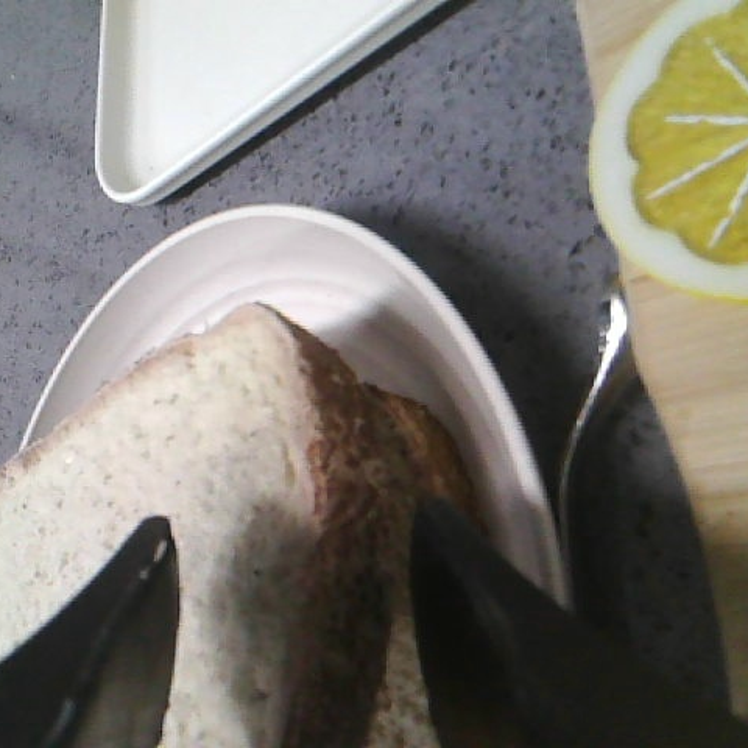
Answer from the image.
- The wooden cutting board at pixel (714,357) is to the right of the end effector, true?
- yes
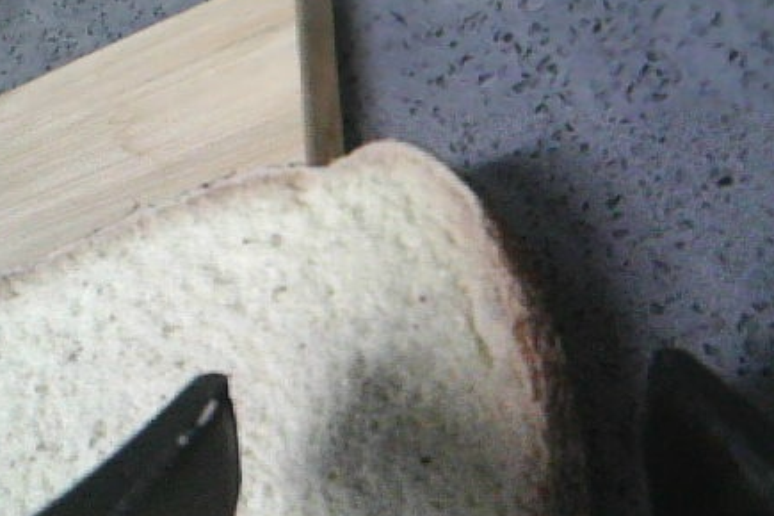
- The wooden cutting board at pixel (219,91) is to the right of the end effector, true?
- no
